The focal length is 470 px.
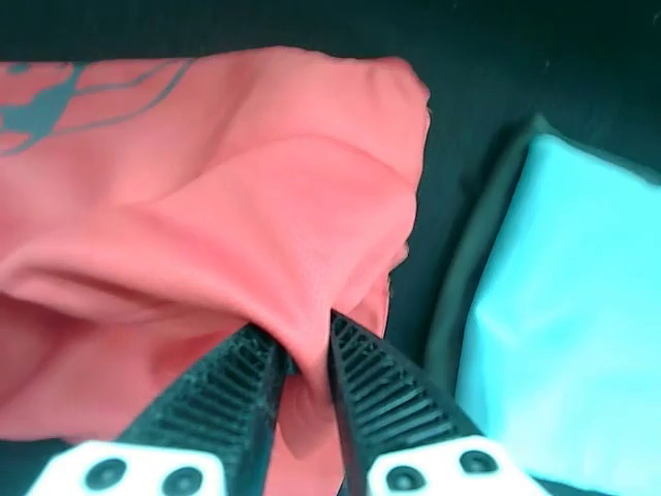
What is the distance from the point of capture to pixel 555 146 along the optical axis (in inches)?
8.58

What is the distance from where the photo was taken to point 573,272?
0.210m

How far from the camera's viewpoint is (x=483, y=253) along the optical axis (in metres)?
0.231

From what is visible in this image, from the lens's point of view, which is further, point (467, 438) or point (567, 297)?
point (567, 297)

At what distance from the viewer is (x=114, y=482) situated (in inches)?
2.85

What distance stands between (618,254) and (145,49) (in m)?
0.242

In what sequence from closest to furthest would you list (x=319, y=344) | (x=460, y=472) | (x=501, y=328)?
1. (x=460, y=472)
2. (x=319, y=344)
3. (x=501, y=328)

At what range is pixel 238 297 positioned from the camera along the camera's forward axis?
0.120 metres

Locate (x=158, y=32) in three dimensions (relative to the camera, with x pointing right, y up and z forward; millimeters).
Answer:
(-82, 102, 230)

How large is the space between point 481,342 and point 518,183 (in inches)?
3.15

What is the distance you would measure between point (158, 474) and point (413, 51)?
8.73 inches

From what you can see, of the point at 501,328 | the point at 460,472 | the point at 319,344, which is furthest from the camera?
the point at 501,328

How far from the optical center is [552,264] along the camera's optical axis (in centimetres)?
21.0

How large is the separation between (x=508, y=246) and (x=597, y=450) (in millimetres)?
94

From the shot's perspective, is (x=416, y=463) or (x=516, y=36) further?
(x=516, y=36)

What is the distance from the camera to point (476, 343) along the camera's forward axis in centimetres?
20.4

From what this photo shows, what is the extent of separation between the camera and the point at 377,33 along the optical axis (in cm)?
23.6

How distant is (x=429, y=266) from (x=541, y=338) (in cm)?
6.2

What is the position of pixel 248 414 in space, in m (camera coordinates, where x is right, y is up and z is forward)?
(-0.015, -0.034, 0.091)

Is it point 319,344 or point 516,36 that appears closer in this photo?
point 319,344

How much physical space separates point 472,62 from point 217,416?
0.216 m

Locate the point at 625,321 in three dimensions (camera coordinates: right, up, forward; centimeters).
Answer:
(13.4, -3.6, 21.0)

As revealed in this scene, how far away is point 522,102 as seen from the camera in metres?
0.241
